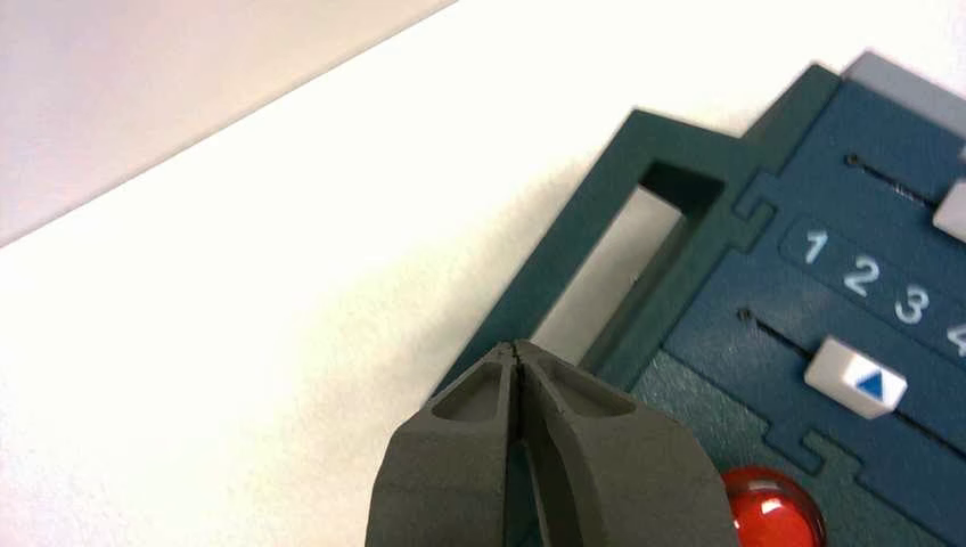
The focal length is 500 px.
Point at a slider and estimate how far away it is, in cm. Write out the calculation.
Location: (854, 382)
Edges: (842, 404), (869, 357)
Span in pixels = √((869 - 842)² + (404 - 357)²) = 54 px
Physical span ≈ 1.5 cm
Depth = focal length × physical span / span in pixels = 500 × 1.5 / 54 = 13.9 cm
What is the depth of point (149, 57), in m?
0.233
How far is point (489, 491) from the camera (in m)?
0.070
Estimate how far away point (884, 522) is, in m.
0.135
